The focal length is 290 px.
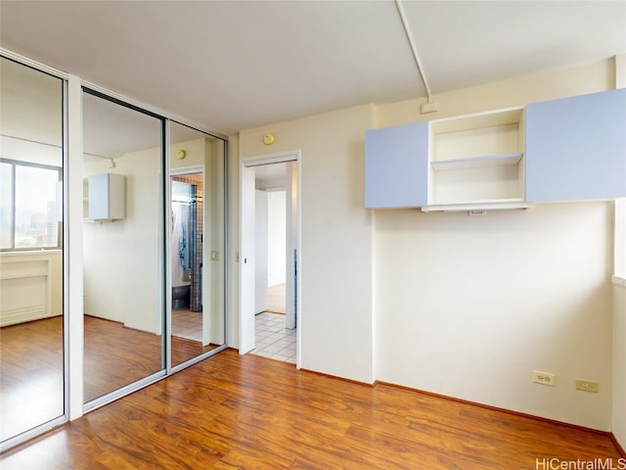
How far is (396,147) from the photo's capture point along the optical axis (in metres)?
2.38

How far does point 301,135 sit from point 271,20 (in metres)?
1.43

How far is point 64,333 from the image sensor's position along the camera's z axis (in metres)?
2.18

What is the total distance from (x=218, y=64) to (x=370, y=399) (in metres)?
2.88

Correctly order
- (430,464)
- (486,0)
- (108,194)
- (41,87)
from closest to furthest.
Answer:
(486,0) < (430,464) < (41,87) < (108,194)

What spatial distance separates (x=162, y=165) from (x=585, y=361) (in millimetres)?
3898

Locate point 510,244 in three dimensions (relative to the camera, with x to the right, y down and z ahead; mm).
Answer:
(1537, 72, 2287)

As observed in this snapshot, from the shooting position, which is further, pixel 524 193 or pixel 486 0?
pixel 524 193

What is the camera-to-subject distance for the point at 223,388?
268 cm

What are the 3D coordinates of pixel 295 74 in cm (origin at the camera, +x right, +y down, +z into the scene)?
(-13, -121, 221)

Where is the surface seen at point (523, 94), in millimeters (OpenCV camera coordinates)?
(1620, -1079, 2254)

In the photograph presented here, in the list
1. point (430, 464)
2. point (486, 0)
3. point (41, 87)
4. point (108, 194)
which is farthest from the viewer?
point (108, 194)

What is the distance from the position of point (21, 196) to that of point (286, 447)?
2512 mm

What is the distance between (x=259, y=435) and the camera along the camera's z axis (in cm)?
205

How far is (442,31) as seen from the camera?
1.75 meters

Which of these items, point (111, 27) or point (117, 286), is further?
point (117, 286)

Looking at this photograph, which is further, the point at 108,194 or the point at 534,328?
the point at 108,194

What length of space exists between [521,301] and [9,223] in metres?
3.74

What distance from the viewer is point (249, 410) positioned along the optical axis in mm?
2332

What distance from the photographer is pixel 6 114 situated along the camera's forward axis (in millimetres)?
1989

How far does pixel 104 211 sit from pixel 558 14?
11.4ft

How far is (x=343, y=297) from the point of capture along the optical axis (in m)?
2.85

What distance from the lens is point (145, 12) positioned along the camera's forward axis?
1572mm
